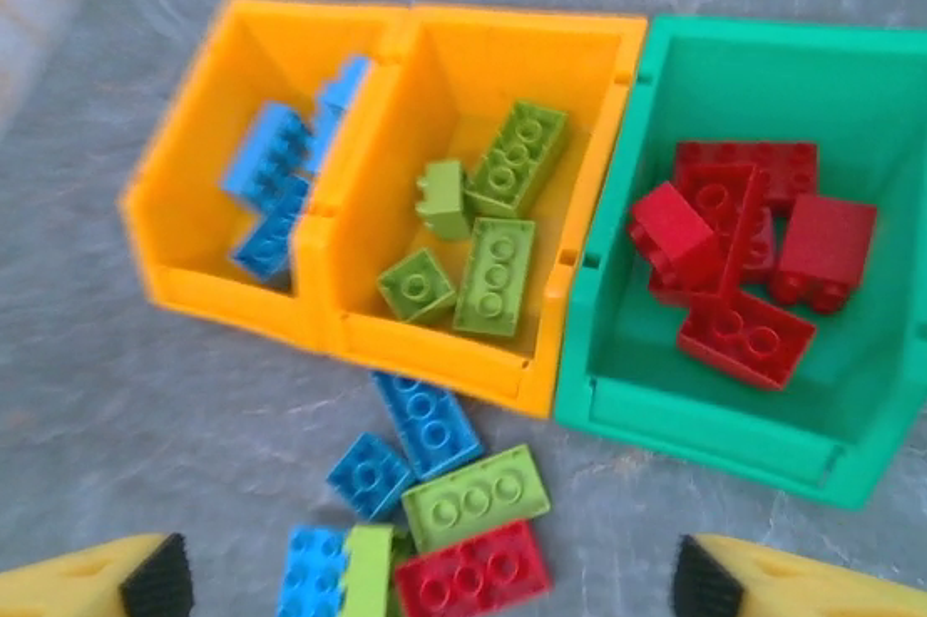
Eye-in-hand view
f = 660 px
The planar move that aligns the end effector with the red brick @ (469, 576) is 17 mm to the right and 154 mm down.
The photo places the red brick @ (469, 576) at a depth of 286 mm.
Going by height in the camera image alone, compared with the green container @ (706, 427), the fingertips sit lower.
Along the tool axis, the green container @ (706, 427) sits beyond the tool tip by 143 mm.
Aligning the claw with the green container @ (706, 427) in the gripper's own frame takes 109 mm to the right and 78 mm down.
